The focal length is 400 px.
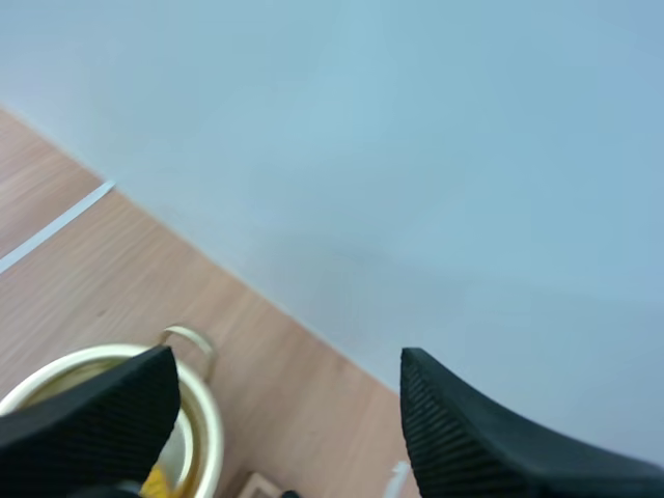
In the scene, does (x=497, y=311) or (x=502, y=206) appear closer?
(x=502, y=206)

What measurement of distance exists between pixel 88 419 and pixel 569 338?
0.920 feet

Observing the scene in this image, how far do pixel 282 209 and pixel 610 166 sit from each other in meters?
0.234

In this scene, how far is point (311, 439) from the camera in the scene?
16.52 inches

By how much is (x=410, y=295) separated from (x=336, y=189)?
105 millimetres

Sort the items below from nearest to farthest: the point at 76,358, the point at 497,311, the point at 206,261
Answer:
the point at 497,311 → the point at 76,358 → the point at 206,261

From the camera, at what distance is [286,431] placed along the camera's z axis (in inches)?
16.40

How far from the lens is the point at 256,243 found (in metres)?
0.403

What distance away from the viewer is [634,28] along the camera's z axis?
0.490ft

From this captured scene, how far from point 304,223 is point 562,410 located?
0.851ft

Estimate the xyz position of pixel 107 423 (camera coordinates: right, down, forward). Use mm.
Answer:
(-47, 35, 81)

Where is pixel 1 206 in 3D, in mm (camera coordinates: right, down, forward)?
(-367, -51, 439)

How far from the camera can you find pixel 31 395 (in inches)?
12.06

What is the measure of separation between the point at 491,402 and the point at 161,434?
0.080 metres

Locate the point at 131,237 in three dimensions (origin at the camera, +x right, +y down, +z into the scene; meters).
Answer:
(-0.239, -0.019, 0.469)

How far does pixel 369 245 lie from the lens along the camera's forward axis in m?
0.311

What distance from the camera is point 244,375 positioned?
43.1 centimetres

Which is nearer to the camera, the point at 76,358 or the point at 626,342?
the point at 626,342

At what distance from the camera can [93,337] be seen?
405 millimetres

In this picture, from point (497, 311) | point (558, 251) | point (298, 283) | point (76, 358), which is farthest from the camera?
point (298, 283)

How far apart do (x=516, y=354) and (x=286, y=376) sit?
0.244m

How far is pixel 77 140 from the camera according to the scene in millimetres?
465

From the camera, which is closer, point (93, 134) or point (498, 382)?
point (498, 382)
